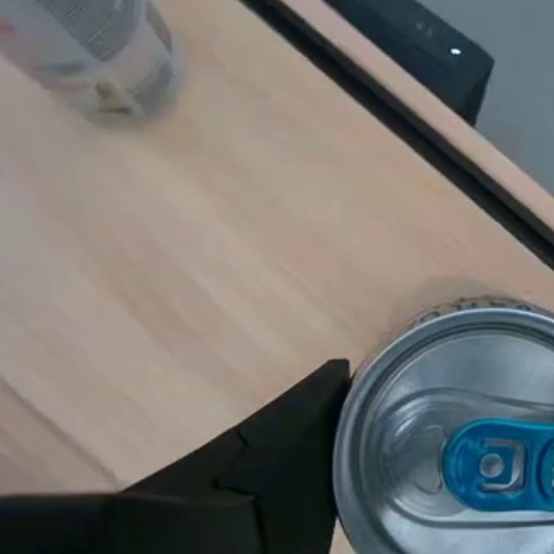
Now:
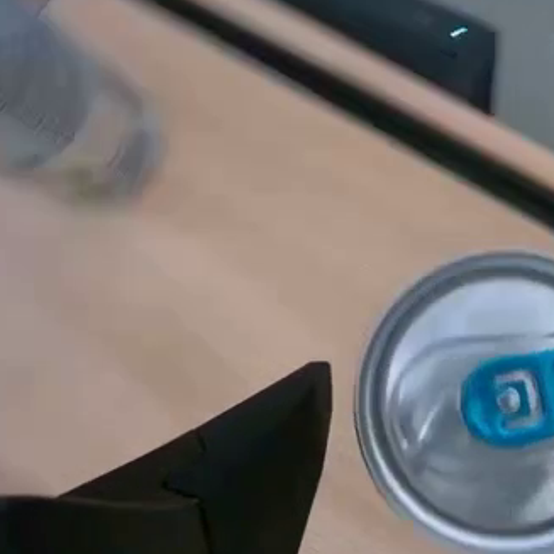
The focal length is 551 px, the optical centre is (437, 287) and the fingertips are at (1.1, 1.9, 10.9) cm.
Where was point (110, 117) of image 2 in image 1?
[147, 47]
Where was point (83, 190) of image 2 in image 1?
[104, 109]
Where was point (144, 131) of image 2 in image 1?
[169, 66]
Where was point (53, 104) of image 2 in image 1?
[105, 22]
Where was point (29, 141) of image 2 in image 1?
[75, 50]
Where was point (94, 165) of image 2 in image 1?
[121, 87]
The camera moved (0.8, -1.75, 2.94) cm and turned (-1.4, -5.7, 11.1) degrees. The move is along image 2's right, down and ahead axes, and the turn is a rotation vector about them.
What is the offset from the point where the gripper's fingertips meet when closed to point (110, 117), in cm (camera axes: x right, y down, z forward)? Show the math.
In image 1: (147, 47)
Lens distortion: small
Without the rotation = (147, 47) rotated by (1.4, 5.7, -11.1) degrees = (172, 96)
Shift in x = 172 − 110 = 62 px
Pixels from centre = 172 − 437 = -265 px
Depth = (focal length × move right − pixels from centre × move ahead) / shift = (551 × 0.8 − (-265) × 2.94) / 62 = (440.8 − (-779.1)) / 62 = 1219.9 / 62 = 19.7 cm
Right of the camera = (x − centre x) × depth / focal length = (110 − 437) × 19.7 / 551 = -11.7 cm
Down from the camera = (y − centre y) × depth / focal length = (117 − 287) × 19.7 / 551 = -6.1 cm
Offset = (right, down, depth) − fingertips = (-11.7, -6.1, 19.7) − (1.1, 1.9, 10.9) = (-12.8, -8.0, 8.8) cm
Between the fingers? no
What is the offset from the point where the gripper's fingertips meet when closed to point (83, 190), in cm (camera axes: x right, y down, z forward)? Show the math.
In image 1: (104, 109)
Lens distortion: small
Without the rotation = (104, 109) rotated by (1.4, 5.7, -11.1) degrees = (145, 164)
Shift in x = 145 − 83 = 62 px
Pixels from centre = 145 − 437 = -292 px
Depth = (focal length × move right − pixels from centre × move ahead) / shift = (551 × 0.8 − (-292) × 2.94) / 62 = (440.8 − (-858.48)) / 62 = 1299.28 / 62 = 21.0 cm
Right of the camera = (x − centre x) × depth / focal length = (83 − 437) × 21.0 / 551 = -13.5 cm
Down from the camera = (y − centre y) × depth / focal length = (190 − 287) × 21.0 / 551 = -3.7 cm
Offset = (right, down, depth) − fingertips = (-13.5, -3.7, 21.0) − (1.1, 1.9, 10.9) = (-14.6, -5.6, 10.1) cm
Between the fingers? no
